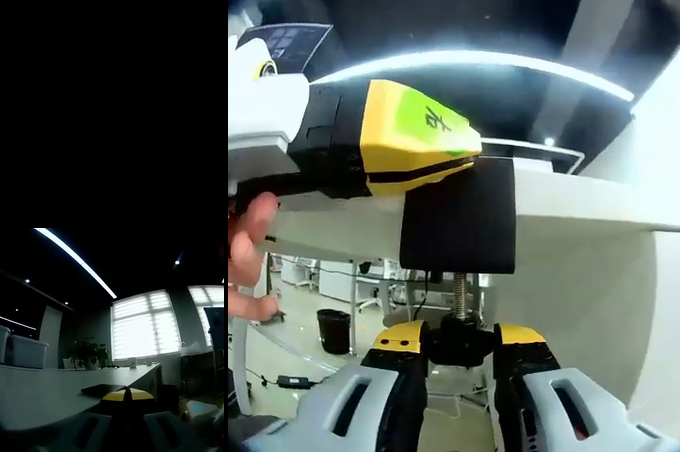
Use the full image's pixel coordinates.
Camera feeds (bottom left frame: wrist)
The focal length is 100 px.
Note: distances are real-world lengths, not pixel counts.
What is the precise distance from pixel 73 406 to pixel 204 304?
3044mm

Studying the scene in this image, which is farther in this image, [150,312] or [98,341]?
[98,341]

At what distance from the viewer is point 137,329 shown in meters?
2.462

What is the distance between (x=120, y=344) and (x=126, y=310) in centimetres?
102.2

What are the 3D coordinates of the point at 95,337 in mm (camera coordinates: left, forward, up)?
(490, 2956, 64)

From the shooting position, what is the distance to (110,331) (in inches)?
109.05

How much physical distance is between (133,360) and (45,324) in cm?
301.7

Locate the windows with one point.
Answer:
[144, 324]

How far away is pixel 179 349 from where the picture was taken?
1452 millimetres

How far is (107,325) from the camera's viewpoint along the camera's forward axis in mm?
2875

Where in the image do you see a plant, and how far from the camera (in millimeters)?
(86,353), 910 millimeters

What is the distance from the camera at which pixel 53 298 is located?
255.2 centimetres

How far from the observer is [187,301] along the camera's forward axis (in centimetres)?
186.6

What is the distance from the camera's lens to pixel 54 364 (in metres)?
2.703

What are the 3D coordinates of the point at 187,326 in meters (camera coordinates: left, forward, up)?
(-1.753, 1.797, 0.330)

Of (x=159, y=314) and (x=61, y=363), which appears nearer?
(x=159, y=314)

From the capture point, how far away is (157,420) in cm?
4.1

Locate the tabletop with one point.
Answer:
(37, 391)

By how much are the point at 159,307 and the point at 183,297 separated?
0.783m

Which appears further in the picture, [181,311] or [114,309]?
[114,309]
